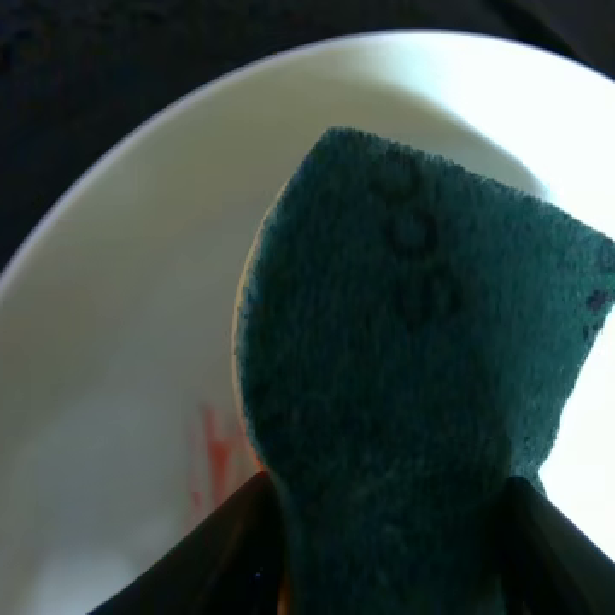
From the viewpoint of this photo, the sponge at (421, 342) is 83 mm away.
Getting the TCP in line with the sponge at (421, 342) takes 5 mm to the right and 31 mm up.
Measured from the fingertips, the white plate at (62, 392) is 62 mm away.
